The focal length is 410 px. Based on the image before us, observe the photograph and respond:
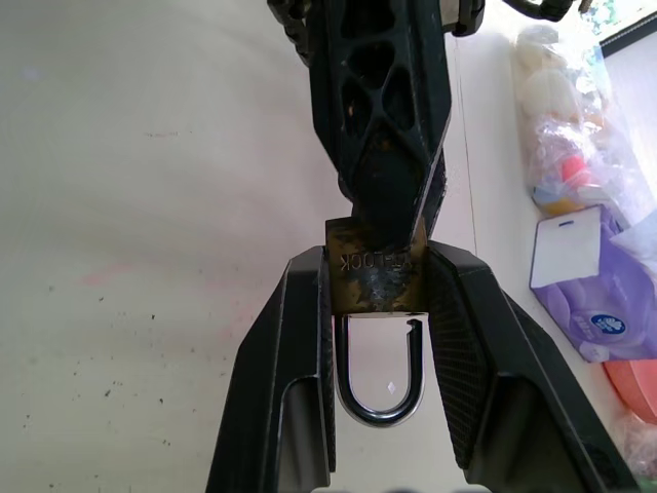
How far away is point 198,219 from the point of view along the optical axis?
162mm

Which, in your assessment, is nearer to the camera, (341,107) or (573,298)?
(341,107)

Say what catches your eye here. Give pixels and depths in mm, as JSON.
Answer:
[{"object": "brass padlock", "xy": [375, 278], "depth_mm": 90}]

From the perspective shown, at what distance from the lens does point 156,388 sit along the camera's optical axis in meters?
0.135

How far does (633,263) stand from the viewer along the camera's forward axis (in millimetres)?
330

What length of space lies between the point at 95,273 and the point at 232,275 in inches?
1.98

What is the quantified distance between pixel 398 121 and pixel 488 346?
45 millimetres

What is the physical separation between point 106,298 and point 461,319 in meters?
0.114

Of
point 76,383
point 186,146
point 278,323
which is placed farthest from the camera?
point 186,146

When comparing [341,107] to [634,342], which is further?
[634,342]

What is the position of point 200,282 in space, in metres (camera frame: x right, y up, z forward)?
(-0.047, -0.014, 0.156)

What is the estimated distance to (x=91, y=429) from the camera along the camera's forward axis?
12.1 cm

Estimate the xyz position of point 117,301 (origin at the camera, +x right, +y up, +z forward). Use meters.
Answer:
(-0.069, -0.019, 0.135)

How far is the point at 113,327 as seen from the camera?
0.431ft

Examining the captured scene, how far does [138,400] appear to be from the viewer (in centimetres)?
13.1

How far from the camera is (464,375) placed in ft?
0.222

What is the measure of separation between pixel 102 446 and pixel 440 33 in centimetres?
14.2

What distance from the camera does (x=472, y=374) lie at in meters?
0.064
